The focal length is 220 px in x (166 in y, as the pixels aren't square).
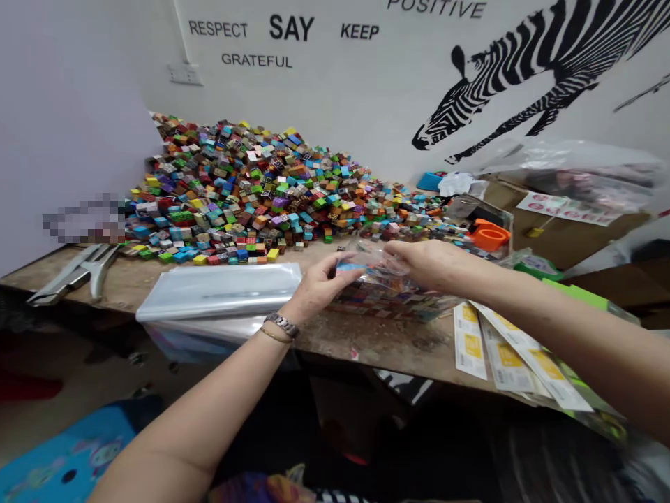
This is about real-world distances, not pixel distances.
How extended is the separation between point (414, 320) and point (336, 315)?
0.500ft

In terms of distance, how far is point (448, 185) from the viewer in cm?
116.3

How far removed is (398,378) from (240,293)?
0.751 metres

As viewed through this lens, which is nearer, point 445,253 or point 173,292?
point 445,253

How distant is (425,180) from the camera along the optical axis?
1.236 metres

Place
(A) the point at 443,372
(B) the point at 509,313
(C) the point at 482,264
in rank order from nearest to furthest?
(B) the point at 509,313 < (C) the point at 482,264 < (A) the point at 443,372

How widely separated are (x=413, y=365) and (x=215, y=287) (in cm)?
38.1

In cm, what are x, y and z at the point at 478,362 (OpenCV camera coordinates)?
(23.7, 24.3, 39.1)

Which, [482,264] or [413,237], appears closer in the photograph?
[482,264]

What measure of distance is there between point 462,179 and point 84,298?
1444mm

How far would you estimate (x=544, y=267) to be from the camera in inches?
25.30

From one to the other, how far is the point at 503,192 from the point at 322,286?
3.653 ft

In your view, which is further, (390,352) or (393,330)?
(393,330)

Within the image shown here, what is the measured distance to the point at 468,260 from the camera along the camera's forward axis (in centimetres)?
23.2

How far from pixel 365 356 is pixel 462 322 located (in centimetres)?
22.9

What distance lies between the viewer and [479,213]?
3.216 ft

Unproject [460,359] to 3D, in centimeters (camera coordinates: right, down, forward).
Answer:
(20.6, 23.8, 38.7)

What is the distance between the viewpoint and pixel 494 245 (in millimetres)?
749

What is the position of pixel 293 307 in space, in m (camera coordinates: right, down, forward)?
(-0.055, 0.097, 0.284)

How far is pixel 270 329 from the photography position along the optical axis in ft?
0.889

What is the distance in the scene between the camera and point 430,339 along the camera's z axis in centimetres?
41.0

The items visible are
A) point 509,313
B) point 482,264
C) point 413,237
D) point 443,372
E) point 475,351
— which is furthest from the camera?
point 413,237

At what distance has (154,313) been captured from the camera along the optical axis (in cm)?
33.1
